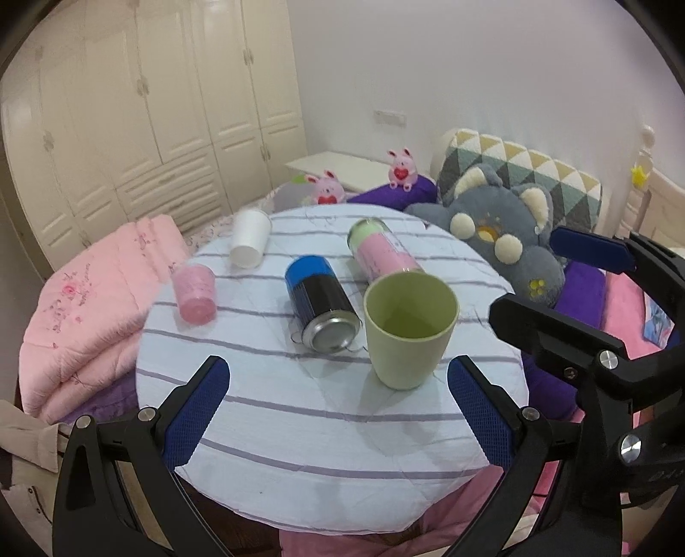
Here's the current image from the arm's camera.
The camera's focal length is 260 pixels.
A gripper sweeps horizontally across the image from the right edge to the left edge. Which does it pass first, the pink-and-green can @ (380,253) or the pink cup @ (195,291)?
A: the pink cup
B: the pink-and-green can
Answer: B
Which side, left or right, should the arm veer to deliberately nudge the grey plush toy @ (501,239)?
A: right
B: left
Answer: A
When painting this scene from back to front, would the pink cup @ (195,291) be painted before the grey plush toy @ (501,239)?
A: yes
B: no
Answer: B
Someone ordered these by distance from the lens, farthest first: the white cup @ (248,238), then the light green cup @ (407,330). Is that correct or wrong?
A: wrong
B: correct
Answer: B
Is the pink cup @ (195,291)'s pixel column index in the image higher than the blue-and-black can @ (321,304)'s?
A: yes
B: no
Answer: B
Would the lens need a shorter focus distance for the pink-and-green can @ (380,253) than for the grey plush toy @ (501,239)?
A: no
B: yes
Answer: B
